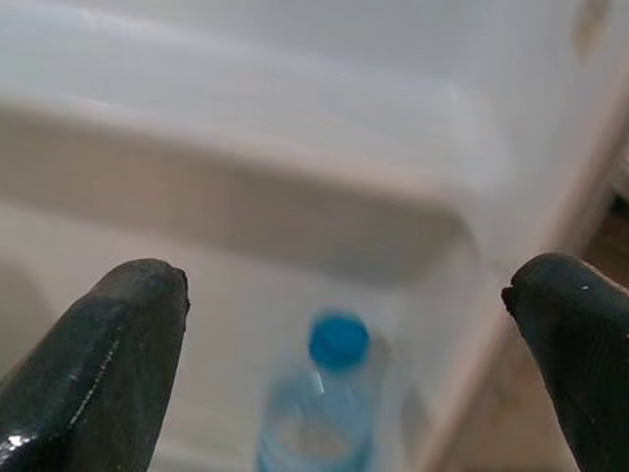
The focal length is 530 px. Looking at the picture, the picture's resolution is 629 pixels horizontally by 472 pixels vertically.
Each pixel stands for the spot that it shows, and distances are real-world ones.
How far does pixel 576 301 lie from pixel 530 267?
17 millimetres

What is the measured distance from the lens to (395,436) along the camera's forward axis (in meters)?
0.32

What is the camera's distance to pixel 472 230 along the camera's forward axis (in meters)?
0.22

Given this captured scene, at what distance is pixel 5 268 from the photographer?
330 mm

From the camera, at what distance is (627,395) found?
2.77 inches

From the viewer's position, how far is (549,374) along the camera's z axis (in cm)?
9.1

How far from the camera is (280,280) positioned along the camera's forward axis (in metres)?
0.31

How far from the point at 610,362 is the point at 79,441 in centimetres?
7.0

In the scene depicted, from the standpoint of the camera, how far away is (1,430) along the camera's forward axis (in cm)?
5.6

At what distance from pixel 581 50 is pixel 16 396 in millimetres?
181

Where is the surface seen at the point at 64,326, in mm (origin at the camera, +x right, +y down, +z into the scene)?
(-33, 12, 69)

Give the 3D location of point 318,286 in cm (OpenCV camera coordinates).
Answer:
(0.2, 3.0, 31.3)

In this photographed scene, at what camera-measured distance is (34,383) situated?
6.1 centimetres

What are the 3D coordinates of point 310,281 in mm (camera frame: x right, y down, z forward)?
(-2, 27, 312)

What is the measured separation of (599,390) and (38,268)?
1.086 feet

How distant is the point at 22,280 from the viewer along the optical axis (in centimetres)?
33.5
